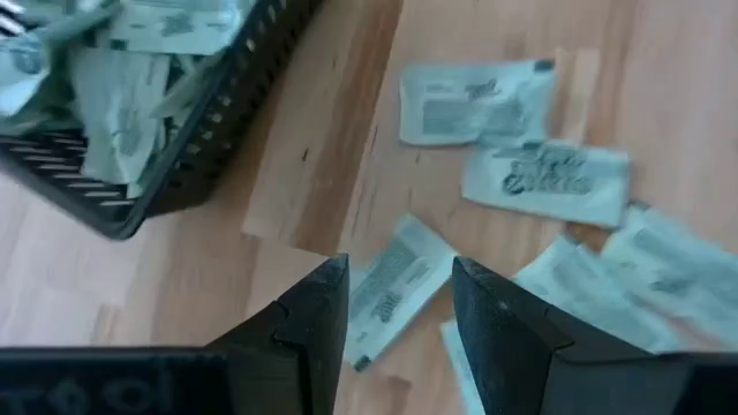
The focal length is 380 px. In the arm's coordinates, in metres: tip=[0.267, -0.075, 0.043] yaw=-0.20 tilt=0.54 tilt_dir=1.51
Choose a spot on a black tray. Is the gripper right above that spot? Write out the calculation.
Black tray: at (42, 157)
Where the gripper would land: (406, 277)
Error right in the image ≈ -0.130 m
Error up in the image ≈ 0.043 m
Image right, in the arm's axes = (cos(yaw), sin(yaw)) = (cos(-0.20), sin(-0.20)) = (0.980, -0.199)
Image up, in the arm's axes = (-sin(yaw), cos(yaw)) = (0.199, 0.980)
Move = error right × image right + error up × image up = -0.130 × (0.980, -0.199) + 0.043 × (0.199, 0.980) = (-0.119, 0.068) m
Target = tip + move = (0.267, -0.075) + (-0.119, 0.068) = (0.148, -0.007) m
Distance to move = √((-0.119)² + 0.068²) = 0.137 m
Lined up (within 0.02 m)? 0.137 ≥ 0.02, so no
